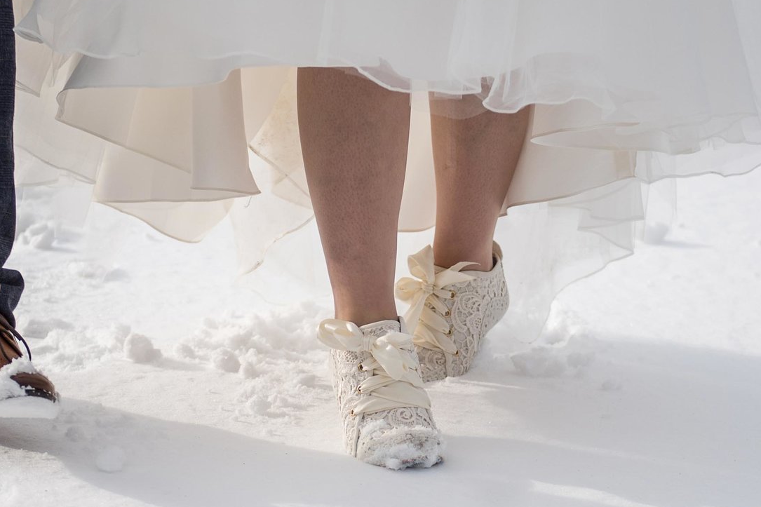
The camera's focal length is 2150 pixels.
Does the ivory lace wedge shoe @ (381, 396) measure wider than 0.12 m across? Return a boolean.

False

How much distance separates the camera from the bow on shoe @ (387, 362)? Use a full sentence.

From the viewpoint of this photo, the bow on shoe @ (387, 362) is 2.1 m away.

